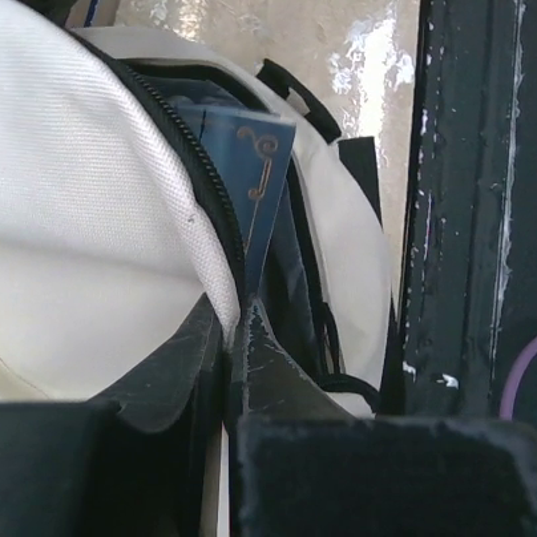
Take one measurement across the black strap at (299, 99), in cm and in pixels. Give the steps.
True size ≈ 7.0 cm
Edges: (263, 65), (339, 136)
Apparent size = √((339 - 263)² + (136 - 65)²) = 104 px
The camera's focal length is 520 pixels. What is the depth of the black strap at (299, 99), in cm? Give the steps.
Distance = focal length × true size / apparent size = 520 × 7.0 / 104 = 35.0 cm
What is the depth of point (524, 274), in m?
0.346
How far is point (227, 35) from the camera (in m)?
0.359
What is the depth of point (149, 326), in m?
0.172
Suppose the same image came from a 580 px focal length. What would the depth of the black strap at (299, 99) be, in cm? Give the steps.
Distance = focal length × true size / apparent size = 580 × 7.0 / 104 = 39.0 cm
